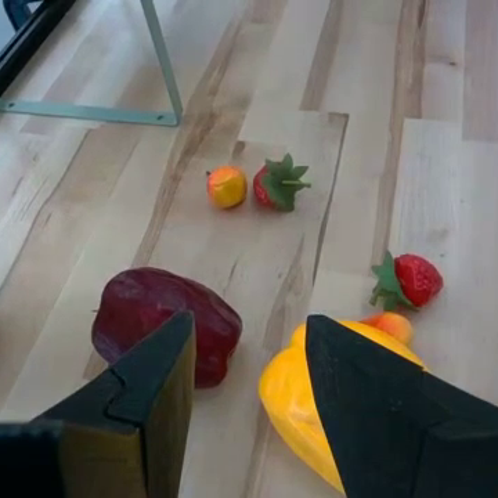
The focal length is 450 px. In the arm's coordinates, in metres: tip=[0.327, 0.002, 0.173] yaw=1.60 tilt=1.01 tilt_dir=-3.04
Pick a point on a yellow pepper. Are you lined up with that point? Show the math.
Yellow pepper: pixel (284, 386)
Where the gripper would land if lowered vertically: (265, 474)
Offset right in the picture ~ 0.012 m
Offset up in the picture ~ 0.026 m
Picture right, in the arm's axes = (cos(yaw), sin(yaw)) = (cos(1.60), sin(1.60)) = (-0.029, 1.000)
Picture up, in the arm's axes = (-sin(yaw), cos(yaw)) = (-1.000, -0.029)
Move = offset right * picture right + offset up * picture up = 0.012 * (-0.029, 1.000) + 0.026 * (-1.000, -0.029) = (-0.026, 0.011) m
Goal = tip + move = (0.327, 0.002) + (-0.026, 0.011) = (0.301, 0.013) m
Distance to move = sqrt((-0.026)**2 + 0.011**2) = 0.028 m
Lined up (within 0.02 m)? 0.028 >= 0.02, so no
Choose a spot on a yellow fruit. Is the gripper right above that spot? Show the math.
Yellow fruit: pixel (226, 187)
Where the gripper would land if lowered vertically: (265, 474)
Offset right in the picture ~ -0.014 m
Offset up in the picture ~ 0.185 m
Picture right, in the arm's axes = (cos(yaw), sin(yaw)) = (cos(1.60), sin(1.60)) = (-0.029, 1.000)
Picture up, in the arm's axes = (-sin(yaw), cos(yaw)) = (-1.000, -0.029)
Move = offset right * picture right + offset up * picture up = -0.014 * (-0.029, 1.000) + 0.185 * (-1.000, -0.029) = (-0.185, -0.019) m
Goal = tip + move = (0.327, 0.002) + (-0.185, -0.019) = (0.142, -0.017) m
Distance to move = sqrt((-0.185)**2 + (-0.019)**2) = 0.186 m
Lined up (within 0.02 m)? 0.186 >= 0.02, so no
